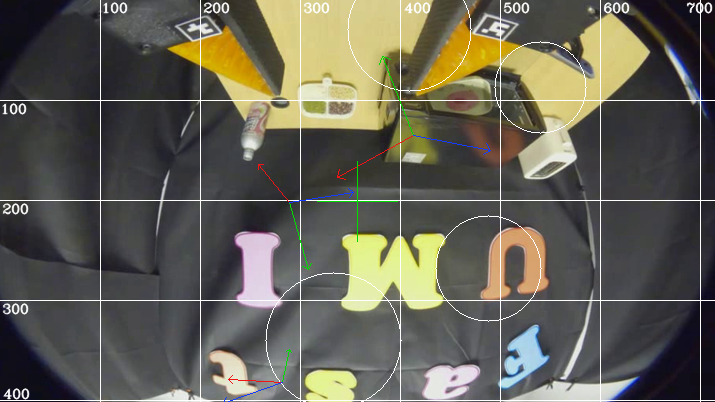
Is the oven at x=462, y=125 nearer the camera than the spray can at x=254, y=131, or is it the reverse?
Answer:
the oven
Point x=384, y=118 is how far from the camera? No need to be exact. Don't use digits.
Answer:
fifty-five centimetres
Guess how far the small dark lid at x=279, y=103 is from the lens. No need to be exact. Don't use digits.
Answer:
sixty-six centimetres
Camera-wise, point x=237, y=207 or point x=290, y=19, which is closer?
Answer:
point x=290, y=19
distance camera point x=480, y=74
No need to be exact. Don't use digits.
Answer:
forty-six centimetres
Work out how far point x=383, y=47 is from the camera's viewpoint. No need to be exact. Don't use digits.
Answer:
forty-four centimetres
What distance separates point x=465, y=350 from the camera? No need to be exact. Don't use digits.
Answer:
sixty-nine centimetres
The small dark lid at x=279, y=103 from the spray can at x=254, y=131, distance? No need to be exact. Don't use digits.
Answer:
thirteen centimetres
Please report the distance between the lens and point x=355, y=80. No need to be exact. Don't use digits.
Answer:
fifty-six centimetres
